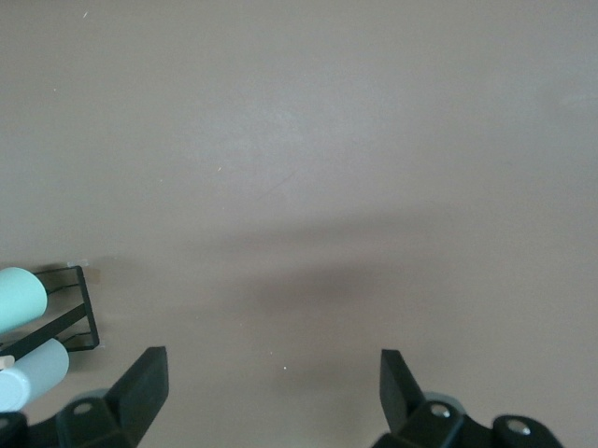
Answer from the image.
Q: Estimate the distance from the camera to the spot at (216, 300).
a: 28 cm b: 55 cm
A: b
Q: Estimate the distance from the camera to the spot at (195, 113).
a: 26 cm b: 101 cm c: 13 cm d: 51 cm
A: d
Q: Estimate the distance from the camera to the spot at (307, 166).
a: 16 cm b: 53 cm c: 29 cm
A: b
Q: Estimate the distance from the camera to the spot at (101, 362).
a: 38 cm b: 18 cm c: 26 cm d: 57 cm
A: d
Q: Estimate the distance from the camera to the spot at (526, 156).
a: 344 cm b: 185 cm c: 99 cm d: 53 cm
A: d
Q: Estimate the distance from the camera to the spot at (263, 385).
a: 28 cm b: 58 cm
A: b
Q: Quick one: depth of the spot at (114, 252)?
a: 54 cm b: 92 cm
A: a
